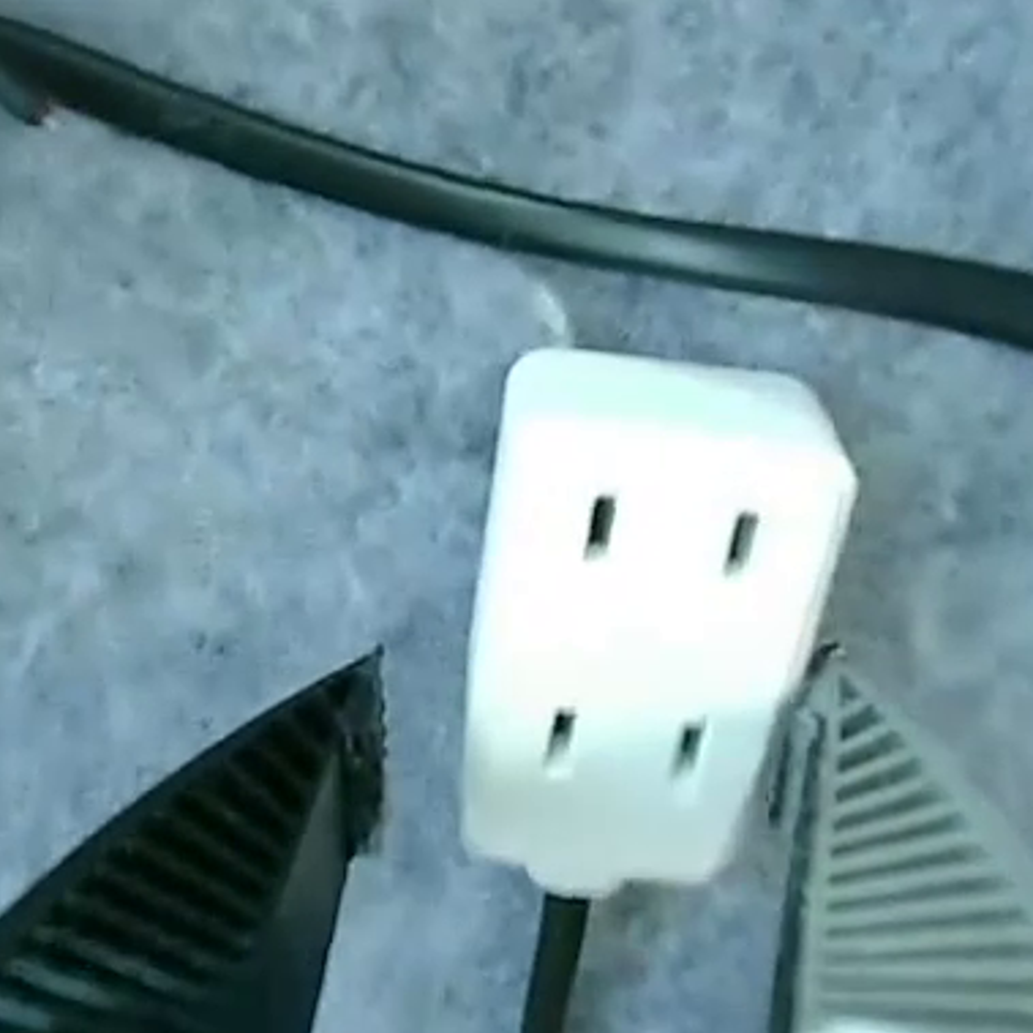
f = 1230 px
Does the socket fit in 0.06 m of space side to side? Return JSON.
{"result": true}

The socket, length end to end? Use metres. Return JSON.
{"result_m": 0.053}

